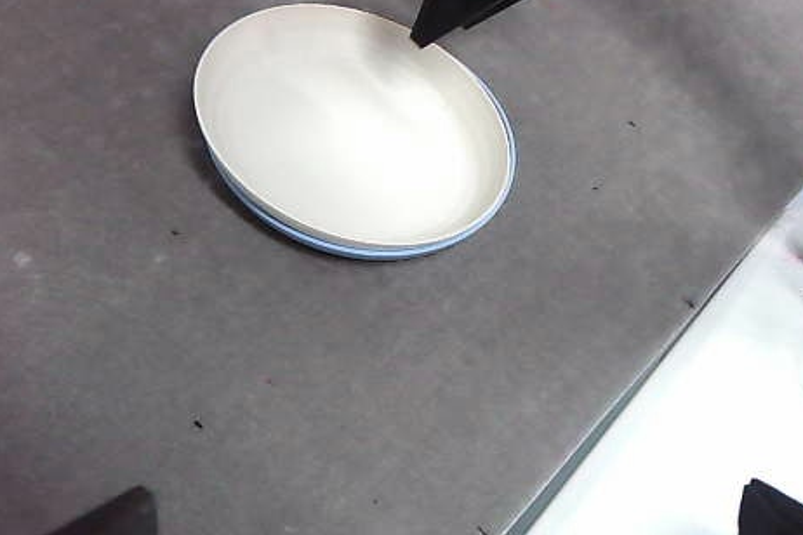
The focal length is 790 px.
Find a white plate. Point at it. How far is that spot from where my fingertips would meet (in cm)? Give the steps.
Where the fingertips would meet: at (457, 504), depth ≈ 12.3 cm
White plate: at (358, 136), depth ≈ 52.7 cm
Ahead = object depth - fingertip depth = 52.7 - 12.3 = 40.4 cm
Right of the fingertips ≈ -6.3 cm
Down from the fingertips ≈ -14.9 cm
Straight-line distance = sqrt(ahead^2 + right^2 + down^2) = sqrt(40.4^2 + (-6.3)^2 + (-14.9)^2) = 43.5 cm
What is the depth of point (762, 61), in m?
0.689
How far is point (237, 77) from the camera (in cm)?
51.0
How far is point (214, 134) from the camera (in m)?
0.482
